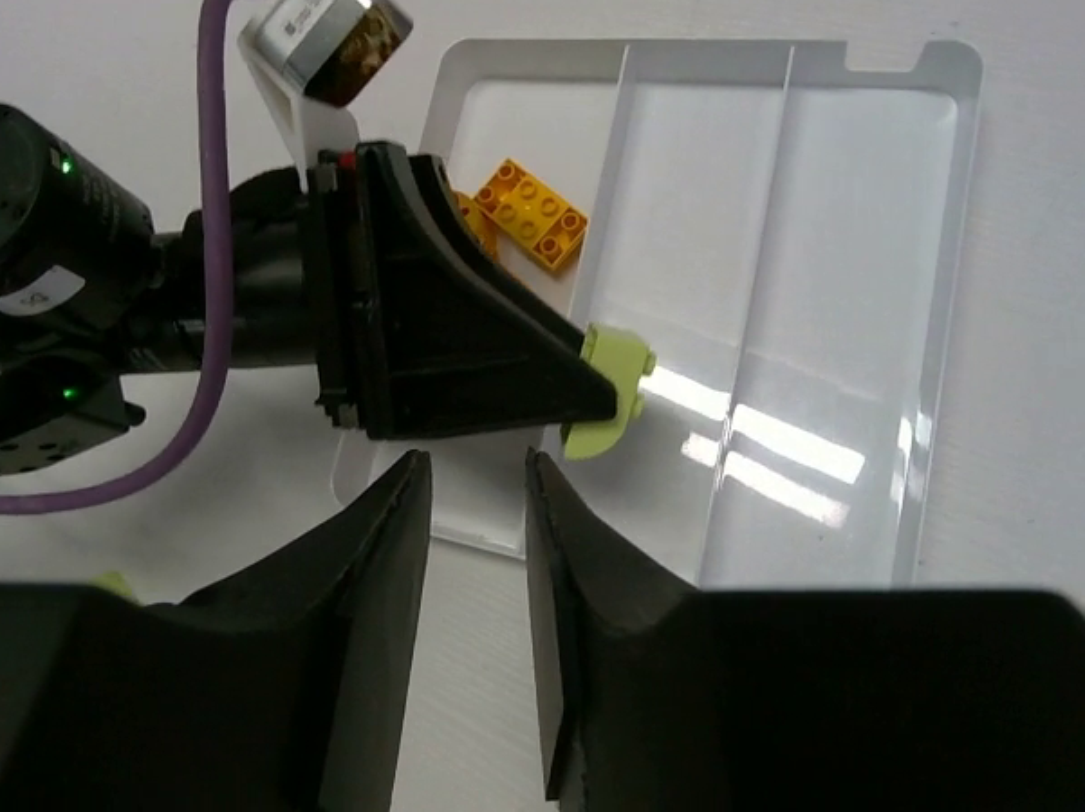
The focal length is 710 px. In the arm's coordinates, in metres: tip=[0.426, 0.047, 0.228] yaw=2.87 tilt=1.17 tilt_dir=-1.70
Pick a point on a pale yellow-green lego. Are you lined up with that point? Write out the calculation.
Pale yellow-green lego: pixel (618, 352)
Going straight down, the gripper lands at: (625, 530)
Error right in the image: about 0.014 m
Error up in the image: about 0.057 m
Image right, in the arm's axes = (cos(yaw), sin(yaw)) = (cos(2.87), sin(2.87)) = (-0.963, 0.268)
Image up, in the arm's axes = (-sin(yaw), cos(yaw)) = (-0.268, -0.963)
Move = error right * image right + error up * image up = 0.014 * (-0.963, 0.268) + 0.057 * (-0.268, -0.963) = (-0.029, -0.051) m
New position = tip + move = (0.426, 0.047) + (-0.029, -0.051) = (0.397, -0.004) m
Distance to move = sqrt((-0.029)^2 + (-0.051)^2) = 0.059 m
Lined up (within 0.02 m)? 0.059 >= 0.02, so no
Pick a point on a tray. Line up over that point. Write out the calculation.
Tray: pixel (773, 190)
Going straight down, the gripper lands at: (625, 530)
Error right in the image: about 0.081 m
Error up in the image: about 0.166 m
Image right, in the arm's axes = (cos(yaw), sin(yaw)) = (cos(2.87), sin(2.87)) = (-0.963, 0.268)
Image up, in the arm's axes = (-sin(yaw), cos(yaw)) = (-0.268, -0.963)
Move = error right * image right + error up * image up = 0.081 * (-0.963, 0.268) + 0.166 * (-0.268, -0.963) = (-0.122, -0.138) m
New position = tip + move = (0.426, 0.047) + (-0.122, -0.138) = (0.304, -0.091) m
Distance to move = sqrt((-0.122)^2 + (-0.138)^2) = 0.184 m
Lined up already (within 0.02 m)? 0.184 >= 0.02, so no
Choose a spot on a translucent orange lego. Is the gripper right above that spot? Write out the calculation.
Translucent orange lego: pixel (526, 208)
Going straight down, the gripper lands at: (625, 530)
Error right in the image: about -0.042 m
Error up in the image: about 0.164 m
Image right, in the arm's axes = (cos(yaw), sin(yaw)) = (cos(2.87), sin(2.87)) = (-0.963, 0.268)
Image up, in the arm's axes = (-sin(yaw), cos(yaw)) = (-0.268, -0.963)
Move = error right * image right + error up * image up = -0.042 * (-0.963, 0.268) + 0.164 * (-0.268, -0.963) = (-0.004, -0.169) m
New position = tip + move = (0.426, 0.047) + (-0.004, -0.169) = (0.422, -0.122) m
Distance to move = sqrt((-0.004)^2 + (-0.169)^2) = 0.169 m
Lined up (within 0.02 m)? 0.169 >= 0.02, so no
